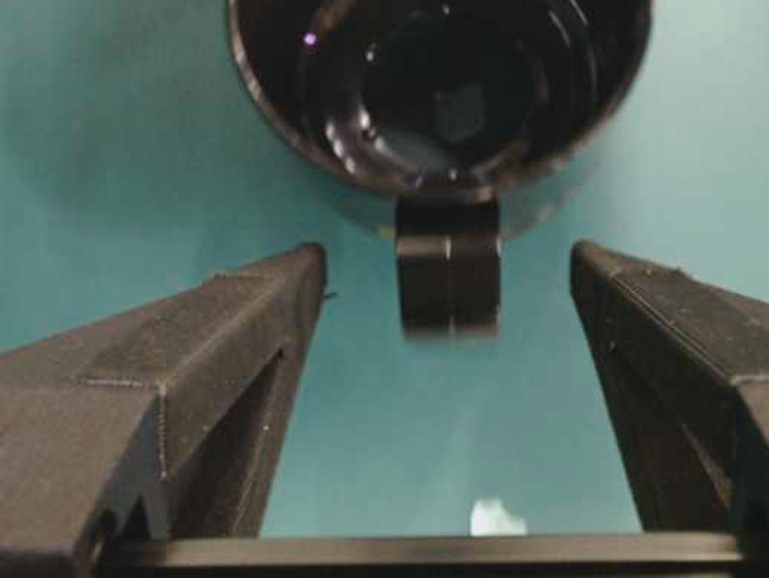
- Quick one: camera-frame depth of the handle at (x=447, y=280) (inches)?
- 5.8 in.
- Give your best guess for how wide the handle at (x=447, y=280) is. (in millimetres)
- 16 mm.
